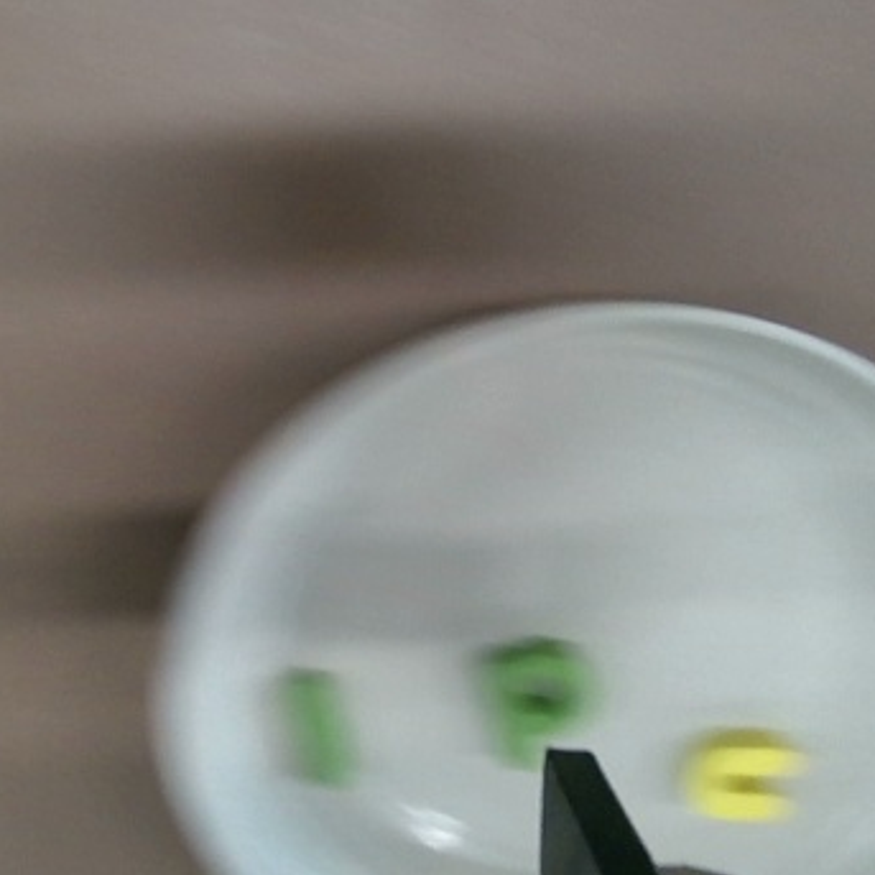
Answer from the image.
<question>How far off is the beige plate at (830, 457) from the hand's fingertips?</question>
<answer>146 mm.</answer>
